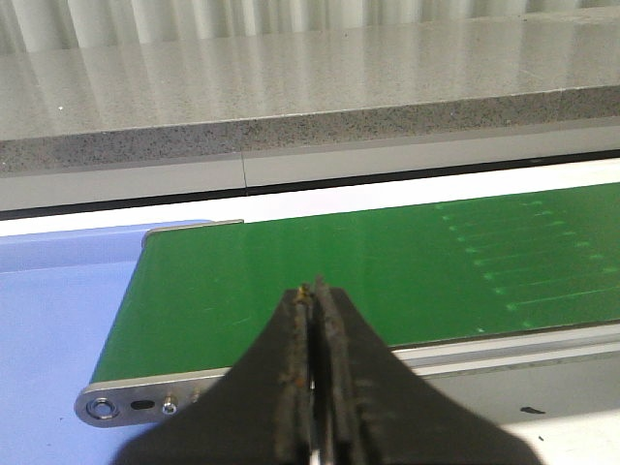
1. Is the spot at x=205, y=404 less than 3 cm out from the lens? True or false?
false
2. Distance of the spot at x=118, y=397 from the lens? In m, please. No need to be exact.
0.24 m
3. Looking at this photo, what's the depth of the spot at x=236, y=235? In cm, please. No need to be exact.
35 cm
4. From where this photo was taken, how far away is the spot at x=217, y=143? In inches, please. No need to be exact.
21 in
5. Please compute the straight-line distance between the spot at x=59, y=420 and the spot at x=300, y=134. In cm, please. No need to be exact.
35 cm
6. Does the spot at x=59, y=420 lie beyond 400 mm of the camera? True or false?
false
